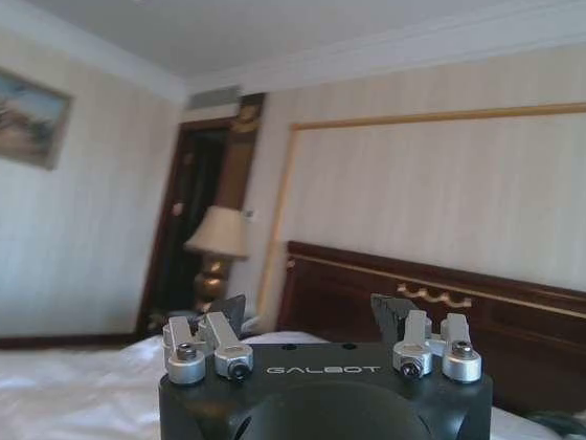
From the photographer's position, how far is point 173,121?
3.926 m

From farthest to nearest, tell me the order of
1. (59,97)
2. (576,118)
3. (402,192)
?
1. (59,97)
2. (402,192)
3. (576,118)

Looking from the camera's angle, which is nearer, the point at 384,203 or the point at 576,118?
the point at 576,118

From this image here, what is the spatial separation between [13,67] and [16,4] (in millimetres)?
436

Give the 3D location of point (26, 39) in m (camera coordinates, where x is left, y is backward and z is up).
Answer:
(1.973, -2.982, 1.339)

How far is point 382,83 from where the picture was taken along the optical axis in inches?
96.29

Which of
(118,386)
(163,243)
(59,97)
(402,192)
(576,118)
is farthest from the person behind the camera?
(163,243)

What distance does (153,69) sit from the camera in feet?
11.980

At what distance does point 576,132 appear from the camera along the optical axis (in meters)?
1.754

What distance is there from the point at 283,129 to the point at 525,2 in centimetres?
159.4

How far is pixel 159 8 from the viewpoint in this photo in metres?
2.653

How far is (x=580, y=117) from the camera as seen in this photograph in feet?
5.757

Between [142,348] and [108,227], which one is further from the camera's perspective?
[108,227]

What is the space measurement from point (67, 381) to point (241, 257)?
1.589 metres

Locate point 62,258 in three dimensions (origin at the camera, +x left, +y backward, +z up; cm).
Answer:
(187.6, -331.8, -31.0)

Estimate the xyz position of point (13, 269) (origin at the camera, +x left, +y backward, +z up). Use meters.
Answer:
(2.116, -3.074, -0.376)

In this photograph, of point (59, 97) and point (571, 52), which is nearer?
point (571, 52)

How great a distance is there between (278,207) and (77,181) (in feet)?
5.788

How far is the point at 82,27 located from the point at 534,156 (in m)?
3.235

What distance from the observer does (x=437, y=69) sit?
2222 millimetres

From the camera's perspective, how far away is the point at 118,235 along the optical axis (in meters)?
3.649

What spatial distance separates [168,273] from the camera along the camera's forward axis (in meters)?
3.861

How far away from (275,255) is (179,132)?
1.809m
